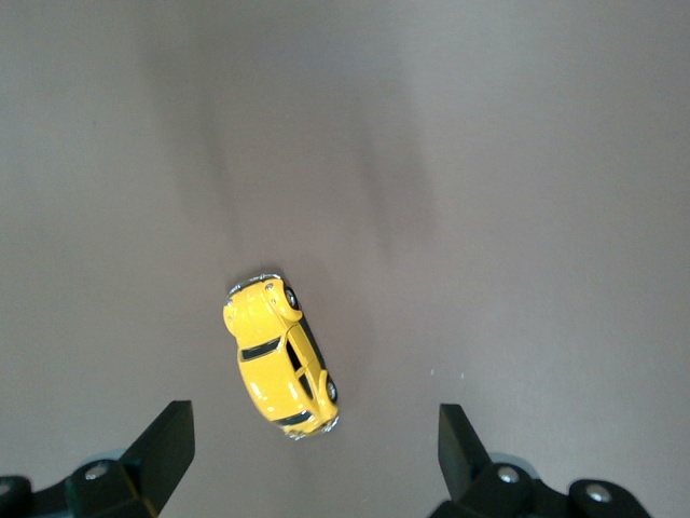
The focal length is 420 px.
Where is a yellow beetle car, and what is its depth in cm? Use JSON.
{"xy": [291, 387], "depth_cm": 25.5}
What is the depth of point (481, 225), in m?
0.252
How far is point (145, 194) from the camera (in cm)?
29.0
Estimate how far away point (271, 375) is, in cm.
25.4
